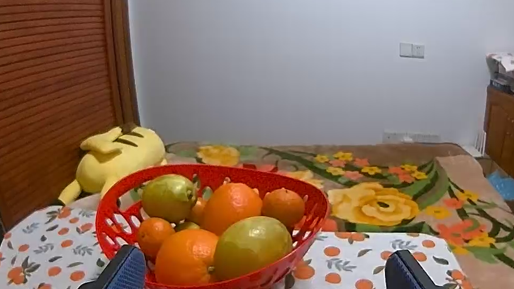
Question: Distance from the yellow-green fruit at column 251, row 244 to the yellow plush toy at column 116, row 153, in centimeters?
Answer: 94.2

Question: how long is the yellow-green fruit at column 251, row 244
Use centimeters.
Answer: 6.6

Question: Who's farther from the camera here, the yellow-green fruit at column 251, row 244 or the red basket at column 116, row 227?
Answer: red basket

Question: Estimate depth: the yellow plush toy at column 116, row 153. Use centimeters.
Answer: 104.6

